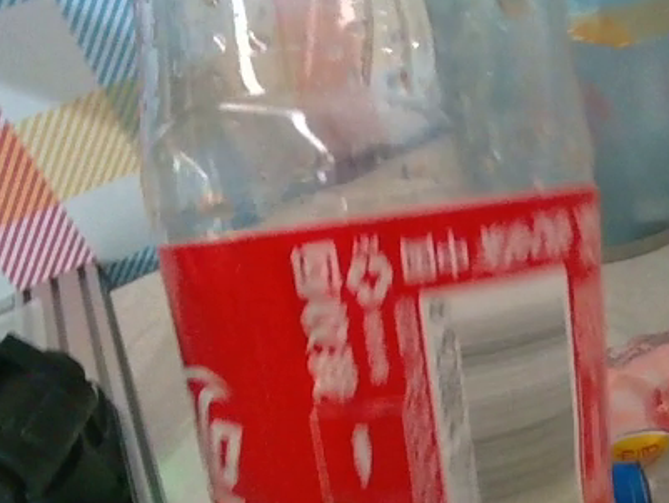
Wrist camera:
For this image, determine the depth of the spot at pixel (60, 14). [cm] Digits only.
58.9
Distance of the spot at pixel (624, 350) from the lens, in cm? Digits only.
38.2
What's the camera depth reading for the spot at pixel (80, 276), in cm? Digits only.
69.6
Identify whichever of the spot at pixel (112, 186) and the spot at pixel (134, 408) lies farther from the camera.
spot at pixel (112, 186)
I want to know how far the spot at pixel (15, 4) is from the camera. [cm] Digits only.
57.2
